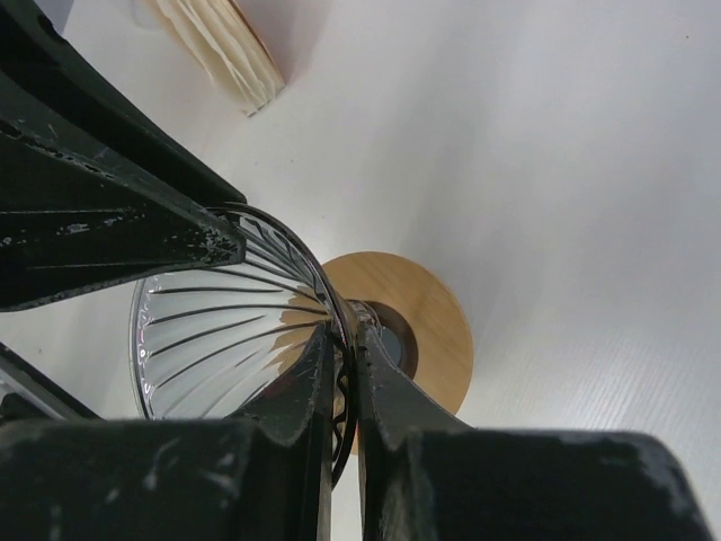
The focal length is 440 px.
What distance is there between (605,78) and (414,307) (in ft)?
0.866

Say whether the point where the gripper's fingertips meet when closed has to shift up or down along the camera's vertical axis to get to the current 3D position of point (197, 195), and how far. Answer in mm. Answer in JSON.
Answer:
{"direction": "up", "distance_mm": 48}

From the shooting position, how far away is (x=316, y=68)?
44.3 centimetres

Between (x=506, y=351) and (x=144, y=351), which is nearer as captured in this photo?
(x=144, y=351)

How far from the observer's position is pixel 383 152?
1.354 feet

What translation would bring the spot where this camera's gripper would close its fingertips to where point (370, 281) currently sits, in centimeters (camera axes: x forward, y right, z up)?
(11.1, 0.9, 1.6)

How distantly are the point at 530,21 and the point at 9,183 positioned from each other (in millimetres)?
402

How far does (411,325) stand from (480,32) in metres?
0.291

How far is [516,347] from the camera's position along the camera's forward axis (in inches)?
14.27

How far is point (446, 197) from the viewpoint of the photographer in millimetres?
390

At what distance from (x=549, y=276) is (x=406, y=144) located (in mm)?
171

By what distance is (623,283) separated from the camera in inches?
13.36

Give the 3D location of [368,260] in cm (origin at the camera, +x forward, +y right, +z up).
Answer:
(26.2, 0.5, 0.8)

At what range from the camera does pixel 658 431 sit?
1.067 feet

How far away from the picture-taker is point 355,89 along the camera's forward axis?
426mm

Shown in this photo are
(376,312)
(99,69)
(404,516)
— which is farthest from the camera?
(99,69)

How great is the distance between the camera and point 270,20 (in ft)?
1.524

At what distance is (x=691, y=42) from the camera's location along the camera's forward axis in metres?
0.334

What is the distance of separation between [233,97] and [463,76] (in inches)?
8.74

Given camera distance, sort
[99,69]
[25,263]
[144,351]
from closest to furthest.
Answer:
[25,263]
[144,351]
[99,69]

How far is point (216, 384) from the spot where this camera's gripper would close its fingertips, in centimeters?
8.0

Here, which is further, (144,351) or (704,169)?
(704,169)

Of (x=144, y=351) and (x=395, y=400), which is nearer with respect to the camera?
(x=395, y=400)

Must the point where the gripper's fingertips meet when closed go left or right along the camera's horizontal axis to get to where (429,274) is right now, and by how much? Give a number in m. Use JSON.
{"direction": "right", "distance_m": 0.043}

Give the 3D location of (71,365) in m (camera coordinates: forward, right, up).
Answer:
(0.532, -0.352, -0.111)

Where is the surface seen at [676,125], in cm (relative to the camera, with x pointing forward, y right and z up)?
(33.4, 24.2, 11.4)

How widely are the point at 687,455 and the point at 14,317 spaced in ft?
2.433
